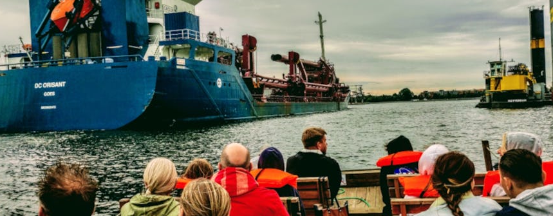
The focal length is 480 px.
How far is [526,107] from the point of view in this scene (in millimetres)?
47389

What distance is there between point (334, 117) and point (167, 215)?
133 ft

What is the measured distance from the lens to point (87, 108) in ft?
75.8

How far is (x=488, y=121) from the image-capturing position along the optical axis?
29.6m

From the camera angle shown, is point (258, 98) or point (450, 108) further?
point (450, 108)

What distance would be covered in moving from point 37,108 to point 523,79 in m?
43.3

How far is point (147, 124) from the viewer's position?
23615 millimetres

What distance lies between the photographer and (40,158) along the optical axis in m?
14.3

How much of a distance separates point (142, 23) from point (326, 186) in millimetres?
25583

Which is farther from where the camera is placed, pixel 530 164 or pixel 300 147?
pixel 300 147

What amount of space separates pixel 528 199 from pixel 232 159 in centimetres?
166

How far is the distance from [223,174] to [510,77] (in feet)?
167

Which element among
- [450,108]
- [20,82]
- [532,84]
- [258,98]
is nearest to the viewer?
[20,82]

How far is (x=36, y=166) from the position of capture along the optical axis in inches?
502

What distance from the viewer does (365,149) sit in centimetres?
1643

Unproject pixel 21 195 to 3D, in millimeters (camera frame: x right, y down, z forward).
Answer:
(-4891, 1680, 9059)

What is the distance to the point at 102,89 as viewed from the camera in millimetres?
23029

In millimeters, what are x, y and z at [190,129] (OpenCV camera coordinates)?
(-4311, 1071, 23920)

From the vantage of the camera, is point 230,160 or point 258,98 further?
point 258,98

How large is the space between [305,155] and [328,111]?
54796mm

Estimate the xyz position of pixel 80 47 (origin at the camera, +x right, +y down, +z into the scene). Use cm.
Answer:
(-1084, -335, 2629)

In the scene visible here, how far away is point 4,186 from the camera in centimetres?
1015

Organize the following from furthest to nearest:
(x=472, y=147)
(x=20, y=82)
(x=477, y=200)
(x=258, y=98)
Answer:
(x=258, y=98)
(x=20, y=82)
(x=472, y=147)
(x=477, y=200)
